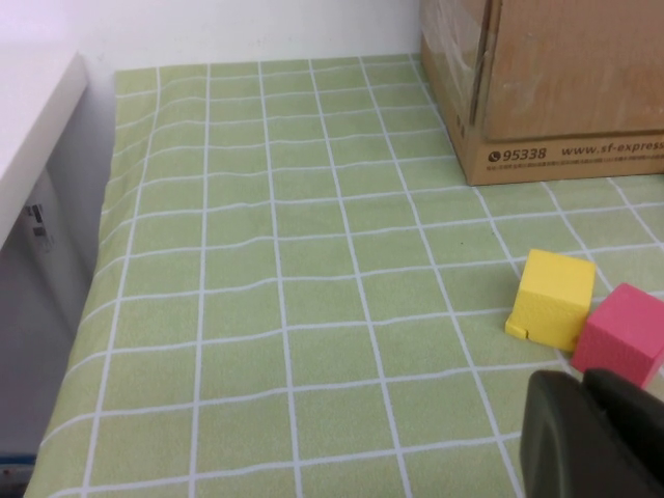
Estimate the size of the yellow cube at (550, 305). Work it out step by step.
Physical size ≈ 5.1 cm
Endpoints: (539, 342), (567, 256)
Size in pixels = √((567 - 539)² + (342 - 256)²) = 90 px
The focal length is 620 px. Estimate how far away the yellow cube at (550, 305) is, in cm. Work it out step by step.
Distance = focal length × physical size / size in pixels = 620 × 5.1 / 90 = 35.1 cm
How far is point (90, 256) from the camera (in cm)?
77.5
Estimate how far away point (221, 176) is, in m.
0.493
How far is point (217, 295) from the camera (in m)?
0.394
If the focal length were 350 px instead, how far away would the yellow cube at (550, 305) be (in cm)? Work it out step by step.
Distance = focal length × physical size / size in pixels = 350 × 5.1 / 90 = 19.8 cm
